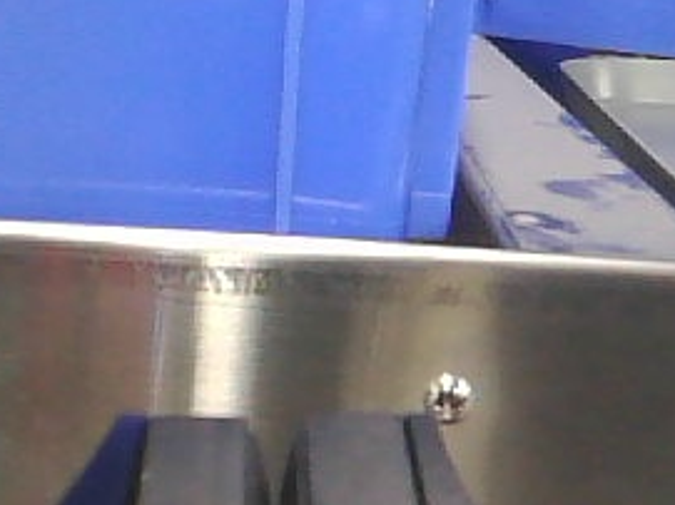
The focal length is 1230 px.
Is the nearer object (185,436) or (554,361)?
(185,436)

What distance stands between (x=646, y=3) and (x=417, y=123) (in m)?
0.30

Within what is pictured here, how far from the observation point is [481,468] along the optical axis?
0.771 ft

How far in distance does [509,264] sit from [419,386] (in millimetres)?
28

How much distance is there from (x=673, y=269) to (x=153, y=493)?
0.494ft

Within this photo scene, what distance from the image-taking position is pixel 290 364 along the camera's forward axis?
0.23 meters

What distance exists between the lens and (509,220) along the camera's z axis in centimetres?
27.0

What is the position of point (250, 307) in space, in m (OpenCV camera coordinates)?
(-0.016, 0.010, 0.228)

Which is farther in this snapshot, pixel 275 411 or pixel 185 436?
pixel 275 411

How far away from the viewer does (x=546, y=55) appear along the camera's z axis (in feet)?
1.71

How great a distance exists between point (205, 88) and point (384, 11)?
39mm

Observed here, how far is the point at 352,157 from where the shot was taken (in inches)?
10.03

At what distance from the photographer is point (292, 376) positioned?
0.757 feet

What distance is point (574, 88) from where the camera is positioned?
1.585 feet

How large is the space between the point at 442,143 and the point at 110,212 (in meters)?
0.07

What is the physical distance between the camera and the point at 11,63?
24.0 centimetres

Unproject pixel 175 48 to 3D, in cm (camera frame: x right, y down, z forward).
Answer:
(-3.2, -4.1, 24.3)

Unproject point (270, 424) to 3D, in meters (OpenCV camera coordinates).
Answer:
(-0.013, 0.032, 0.232)

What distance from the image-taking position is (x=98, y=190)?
0.25 m

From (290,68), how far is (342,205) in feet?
0.10
